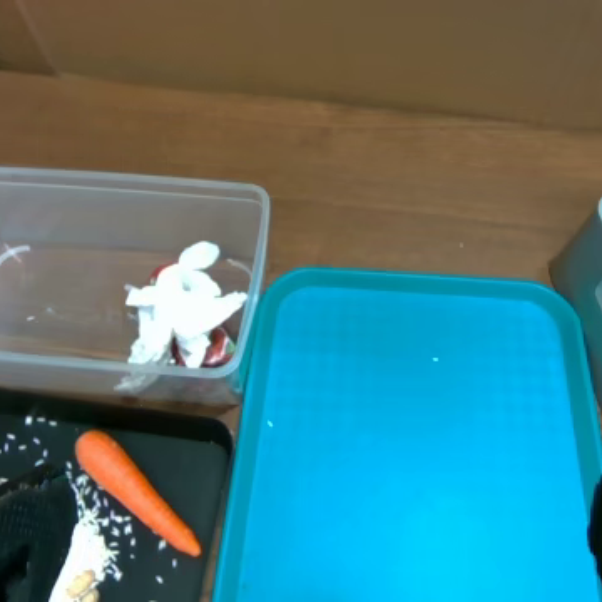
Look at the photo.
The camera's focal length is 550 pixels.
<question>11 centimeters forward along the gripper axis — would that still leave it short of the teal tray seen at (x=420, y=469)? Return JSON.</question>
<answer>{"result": true}</answer>
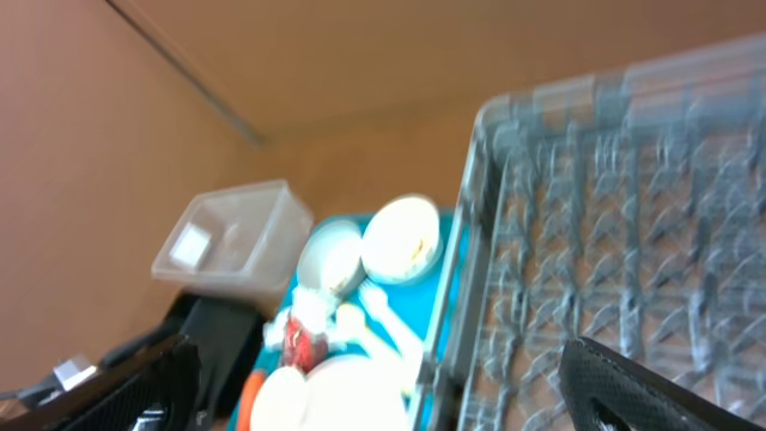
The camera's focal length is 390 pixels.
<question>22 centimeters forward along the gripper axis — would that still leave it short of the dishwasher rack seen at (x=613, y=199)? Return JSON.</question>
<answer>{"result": true}</answer>
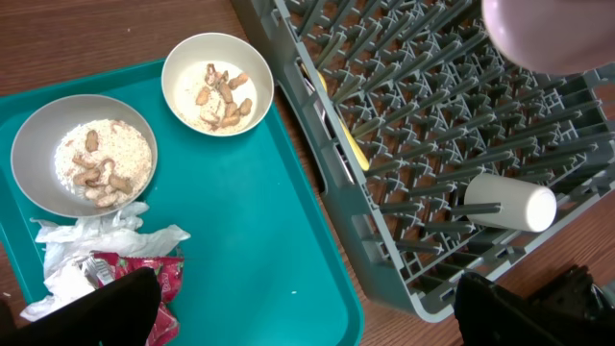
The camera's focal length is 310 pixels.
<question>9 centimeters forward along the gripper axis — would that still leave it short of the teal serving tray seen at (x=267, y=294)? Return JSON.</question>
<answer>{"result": true}</answer>
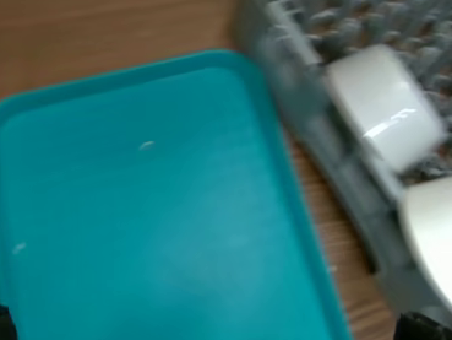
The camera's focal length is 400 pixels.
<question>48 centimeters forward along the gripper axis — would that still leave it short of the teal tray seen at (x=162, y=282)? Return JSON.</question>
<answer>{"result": false}</answer>
